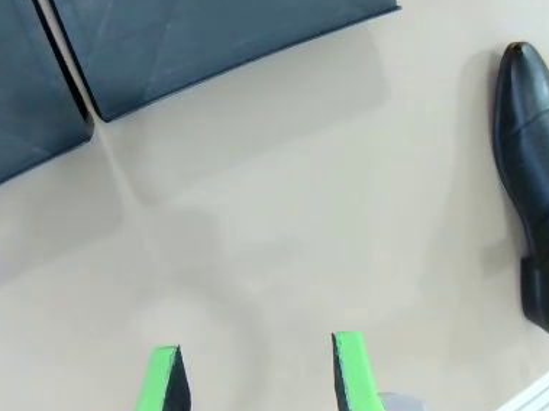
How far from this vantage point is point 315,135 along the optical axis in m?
0.400

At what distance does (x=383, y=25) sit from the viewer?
0.407 metres

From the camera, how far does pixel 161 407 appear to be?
11.2 cm

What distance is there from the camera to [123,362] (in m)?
0.376

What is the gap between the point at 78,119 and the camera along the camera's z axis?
0.292m

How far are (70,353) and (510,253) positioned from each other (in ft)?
1.300

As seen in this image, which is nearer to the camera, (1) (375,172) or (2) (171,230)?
(2) (171,230)

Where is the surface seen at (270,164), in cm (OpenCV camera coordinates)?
(-0.3, -3.1, 39.3)

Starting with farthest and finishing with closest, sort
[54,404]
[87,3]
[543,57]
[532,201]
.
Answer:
[543,57] → [532,201] → [54,404] → [87,3]

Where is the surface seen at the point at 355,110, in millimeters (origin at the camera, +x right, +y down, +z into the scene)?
(64, -75, 407)

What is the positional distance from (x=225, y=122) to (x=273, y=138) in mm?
38

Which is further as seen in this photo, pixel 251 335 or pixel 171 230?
pixel 251 335

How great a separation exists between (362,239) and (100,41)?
251 mm

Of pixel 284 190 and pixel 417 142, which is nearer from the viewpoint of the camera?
pixel 284 190

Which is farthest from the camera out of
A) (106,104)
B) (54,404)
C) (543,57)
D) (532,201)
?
(543,57)

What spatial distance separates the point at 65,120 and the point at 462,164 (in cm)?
32.3

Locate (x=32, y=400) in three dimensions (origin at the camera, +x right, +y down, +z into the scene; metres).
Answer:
(-0.188, 0.151, 0.359)

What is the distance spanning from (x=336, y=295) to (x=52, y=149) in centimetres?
24.6

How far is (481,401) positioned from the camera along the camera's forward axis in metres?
0.475

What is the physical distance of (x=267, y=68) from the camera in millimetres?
385

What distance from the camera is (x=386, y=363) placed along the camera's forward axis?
43.8 cm

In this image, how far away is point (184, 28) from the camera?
301mm

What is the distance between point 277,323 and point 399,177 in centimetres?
15.4
